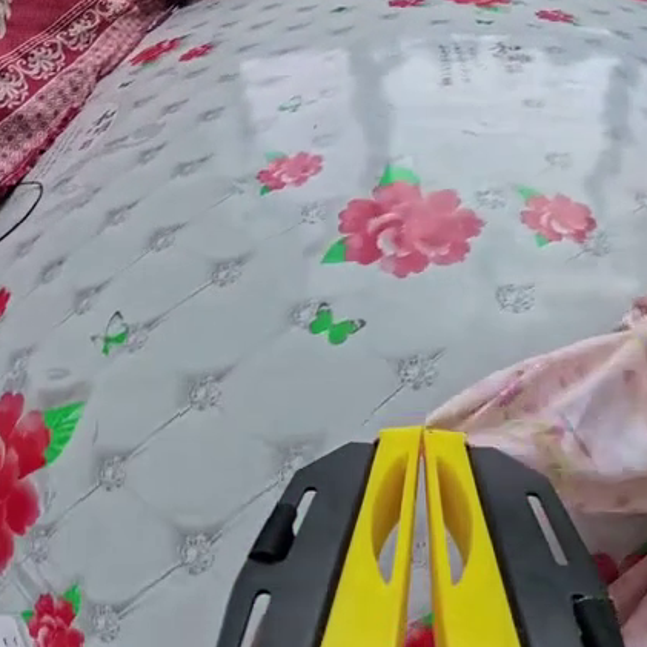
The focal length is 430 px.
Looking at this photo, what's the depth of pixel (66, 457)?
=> 41.5 centimeters
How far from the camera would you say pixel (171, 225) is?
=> 56.4 centimeters
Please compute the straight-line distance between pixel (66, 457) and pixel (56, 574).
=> 12.0 centimeters
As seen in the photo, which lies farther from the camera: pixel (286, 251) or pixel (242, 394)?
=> Pixel (286, 251)
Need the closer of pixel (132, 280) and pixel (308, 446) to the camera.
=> Pixel (308, 446)
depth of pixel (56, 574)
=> 35.1 centimeters
